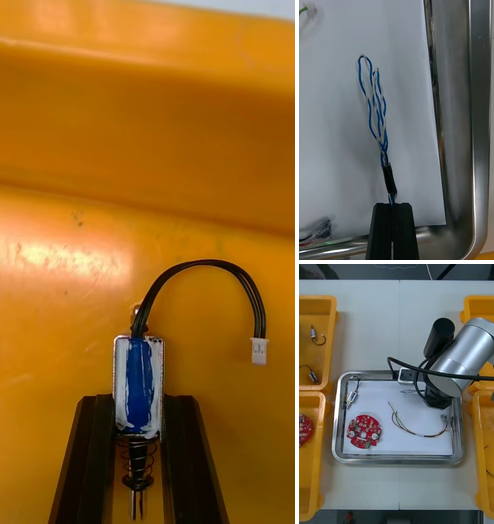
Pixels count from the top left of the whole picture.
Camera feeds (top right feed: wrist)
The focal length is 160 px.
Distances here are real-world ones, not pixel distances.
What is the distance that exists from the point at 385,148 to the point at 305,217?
95mm

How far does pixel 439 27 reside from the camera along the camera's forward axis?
0.095 m

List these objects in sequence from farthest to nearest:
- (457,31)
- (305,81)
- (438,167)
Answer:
(438,167)
(305,81)
(457,31)

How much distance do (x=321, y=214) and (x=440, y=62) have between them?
15.3cm

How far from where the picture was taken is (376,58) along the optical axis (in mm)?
104

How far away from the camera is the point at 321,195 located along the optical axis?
0.434 ft

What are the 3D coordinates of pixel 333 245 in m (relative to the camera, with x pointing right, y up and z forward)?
(-0.056, -0.107, 0.147)

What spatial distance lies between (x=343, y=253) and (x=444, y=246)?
9.0cm

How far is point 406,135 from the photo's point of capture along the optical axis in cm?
12.2

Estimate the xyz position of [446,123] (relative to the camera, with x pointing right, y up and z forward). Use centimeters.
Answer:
(3.7, 0.5, 11.2)

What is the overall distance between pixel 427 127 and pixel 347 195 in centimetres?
8.7

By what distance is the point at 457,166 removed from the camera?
4.43 inches

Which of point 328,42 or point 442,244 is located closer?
point 328,42

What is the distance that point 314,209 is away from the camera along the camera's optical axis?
0.136m

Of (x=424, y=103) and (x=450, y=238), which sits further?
(x=450, y=238)

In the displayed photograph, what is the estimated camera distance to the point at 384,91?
0.111 m

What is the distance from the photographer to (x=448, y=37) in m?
0.090
